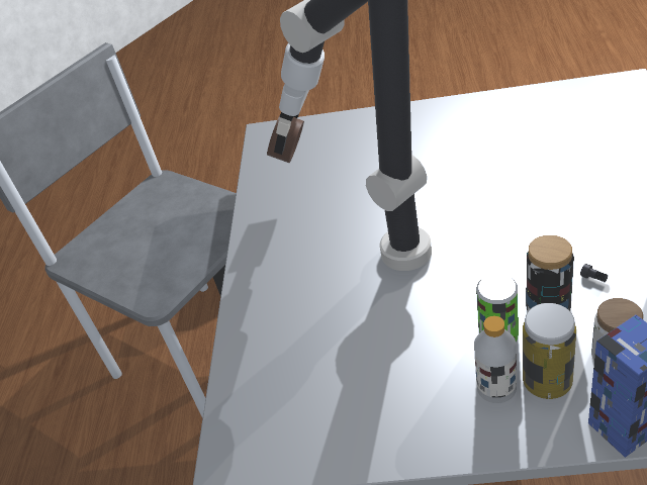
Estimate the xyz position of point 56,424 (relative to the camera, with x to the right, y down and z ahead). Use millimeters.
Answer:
(-735, 502, 2130)

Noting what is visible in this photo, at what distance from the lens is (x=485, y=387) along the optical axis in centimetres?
117.9

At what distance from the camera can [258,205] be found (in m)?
1.670

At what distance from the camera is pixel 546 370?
3.710 ft

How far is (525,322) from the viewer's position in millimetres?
1117

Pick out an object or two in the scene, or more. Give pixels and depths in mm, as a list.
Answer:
- jar (549, 272): 1209 mm
- bolt (592, 273): 1333 mm

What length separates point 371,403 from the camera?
48.75 inches

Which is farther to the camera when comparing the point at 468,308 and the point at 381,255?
the point at 381,255

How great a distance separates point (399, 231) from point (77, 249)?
92.9 centimetres

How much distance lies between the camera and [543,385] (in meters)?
1.158

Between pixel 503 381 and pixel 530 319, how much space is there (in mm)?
110

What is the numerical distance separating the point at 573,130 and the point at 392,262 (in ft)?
1.838

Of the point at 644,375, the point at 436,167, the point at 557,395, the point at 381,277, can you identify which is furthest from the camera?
the point at 436,167

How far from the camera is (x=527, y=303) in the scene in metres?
1.302

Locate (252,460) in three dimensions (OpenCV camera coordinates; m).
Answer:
(-0.111, 0.341, 1.201)

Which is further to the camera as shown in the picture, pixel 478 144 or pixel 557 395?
pixel 478 144

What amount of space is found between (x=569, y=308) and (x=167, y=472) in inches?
45.37

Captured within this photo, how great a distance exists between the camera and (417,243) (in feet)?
4.704
